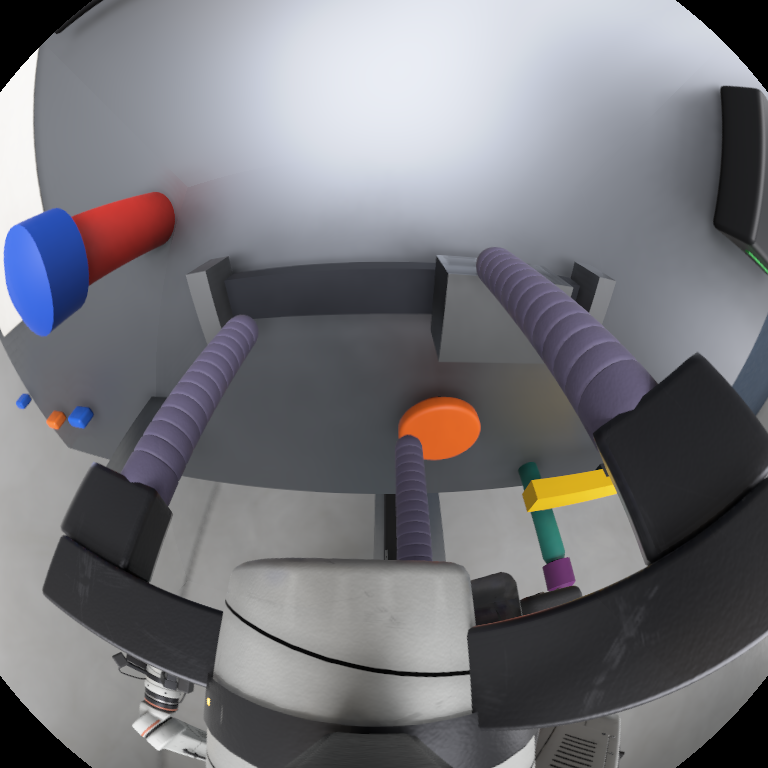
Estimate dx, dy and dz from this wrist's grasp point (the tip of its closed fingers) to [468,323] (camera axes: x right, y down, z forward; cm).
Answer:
(4.5, -1.5, 0.1)

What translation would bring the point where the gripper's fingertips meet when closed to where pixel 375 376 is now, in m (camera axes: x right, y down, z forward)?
(-0.005, 0.009, 0.116)

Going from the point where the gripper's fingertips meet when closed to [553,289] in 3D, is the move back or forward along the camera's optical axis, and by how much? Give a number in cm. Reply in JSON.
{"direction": "back", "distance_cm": 7.7}

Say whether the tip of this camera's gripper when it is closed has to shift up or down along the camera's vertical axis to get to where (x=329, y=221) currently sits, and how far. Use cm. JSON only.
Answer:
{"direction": "up", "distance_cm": 9.3}

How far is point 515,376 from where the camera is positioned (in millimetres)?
255

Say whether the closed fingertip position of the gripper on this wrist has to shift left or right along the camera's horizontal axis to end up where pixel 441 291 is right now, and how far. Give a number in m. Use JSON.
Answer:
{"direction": "right", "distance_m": 0.032}

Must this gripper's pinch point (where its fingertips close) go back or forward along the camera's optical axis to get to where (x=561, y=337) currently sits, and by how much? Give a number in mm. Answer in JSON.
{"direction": "back", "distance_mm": 88}

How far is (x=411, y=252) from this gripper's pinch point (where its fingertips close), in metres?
0.09

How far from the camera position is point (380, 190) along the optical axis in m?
0.16

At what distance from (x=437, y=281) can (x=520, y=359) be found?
65mm

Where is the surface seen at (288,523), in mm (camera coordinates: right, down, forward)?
(-588, 859, 1583)

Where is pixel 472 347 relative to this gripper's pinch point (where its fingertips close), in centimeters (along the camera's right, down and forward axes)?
(5.0, -0.4, 1.1)

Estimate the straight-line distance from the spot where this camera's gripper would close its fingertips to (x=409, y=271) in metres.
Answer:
0.06

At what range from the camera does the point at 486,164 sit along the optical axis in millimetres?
144

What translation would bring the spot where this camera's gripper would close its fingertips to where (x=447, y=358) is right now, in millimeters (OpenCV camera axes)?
(37, 2, 15)

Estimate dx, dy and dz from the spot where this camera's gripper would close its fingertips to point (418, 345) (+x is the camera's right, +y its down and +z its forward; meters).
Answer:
(0.030, -0.016, 0.095)

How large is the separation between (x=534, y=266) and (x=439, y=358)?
3.27 inches

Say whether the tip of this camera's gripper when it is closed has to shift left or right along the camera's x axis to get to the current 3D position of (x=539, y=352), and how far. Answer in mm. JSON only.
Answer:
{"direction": "right", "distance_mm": 39}

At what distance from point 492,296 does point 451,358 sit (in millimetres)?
41

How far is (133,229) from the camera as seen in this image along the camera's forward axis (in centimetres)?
11.8
